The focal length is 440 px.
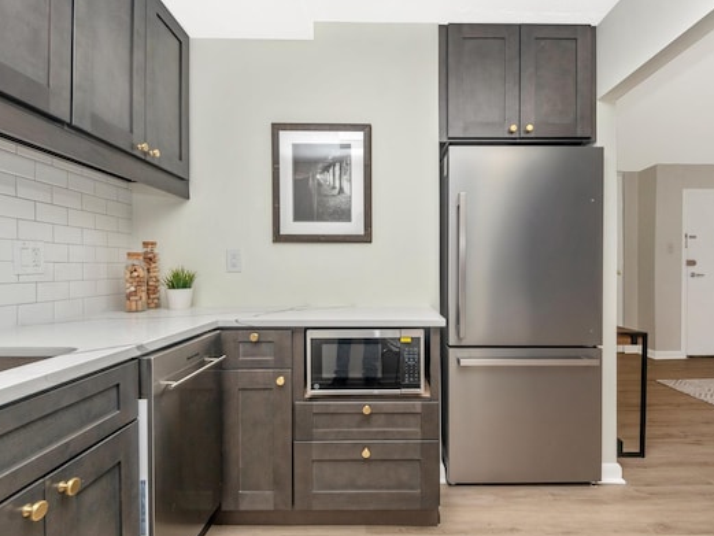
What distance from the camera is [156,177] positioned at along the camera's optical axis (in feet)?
6.87

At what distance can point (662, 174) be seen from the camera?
5.25 meters

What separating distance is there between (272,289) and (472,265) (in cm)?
109

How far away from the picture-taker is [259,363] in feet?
6.24

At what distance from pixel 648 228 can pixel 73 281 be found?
597cm

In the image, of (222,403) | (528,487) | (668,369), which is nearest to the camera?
(222,403)

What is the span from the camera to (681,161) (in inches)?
200

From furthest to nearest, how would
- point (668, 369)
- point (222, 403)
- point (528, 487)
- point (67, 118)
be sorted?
point (668, 369) > point (528, 487) > point (222, 403) > point (67, 118)

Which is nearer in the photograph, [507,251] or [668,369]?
[507,251]

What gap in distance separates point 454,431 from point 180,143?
6.66ft

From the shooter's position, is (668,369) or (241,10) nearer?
(241,10)

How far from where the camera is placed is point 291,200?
2452 millimetres

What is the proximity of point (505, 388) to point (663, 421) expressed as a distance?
1772 mm

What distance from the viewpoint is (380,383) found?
190cm

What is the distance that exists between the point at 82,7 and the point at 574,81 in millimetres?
2219

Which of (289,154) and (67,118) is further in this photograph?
(289,154)

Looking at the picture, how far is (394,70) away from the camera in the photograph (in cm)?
244

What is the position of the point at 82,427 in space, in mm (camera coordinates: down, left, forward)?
(384, 659, 1092)

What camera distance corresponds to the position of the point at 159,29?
2073 mm

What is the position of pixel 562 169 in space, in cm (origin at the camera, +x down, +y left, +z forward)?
(-49, -102, 217)

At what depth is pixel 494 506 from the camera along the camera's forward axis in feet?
6.75

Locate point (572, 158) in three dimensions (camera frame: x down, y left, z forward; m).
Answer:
(-0.54, -1.07, 2.17)

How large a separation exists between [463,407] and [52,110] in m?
2.05
